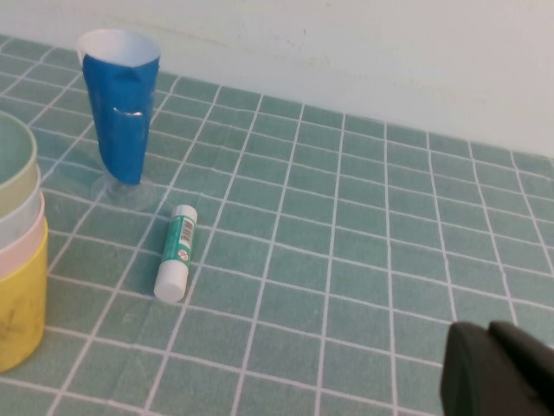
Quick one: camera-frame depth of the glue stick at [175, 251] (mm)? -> 372
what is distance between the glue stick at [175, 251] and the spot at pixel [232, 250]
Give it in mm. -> 56
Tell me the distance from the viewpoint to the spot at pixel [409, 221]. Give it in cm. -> 48.4
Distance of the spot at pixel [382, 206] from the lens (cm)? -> 49.4
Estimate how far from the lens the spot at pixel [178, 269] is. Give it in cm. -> 36.1
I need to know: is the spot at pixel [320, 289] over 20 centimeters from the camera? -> yes
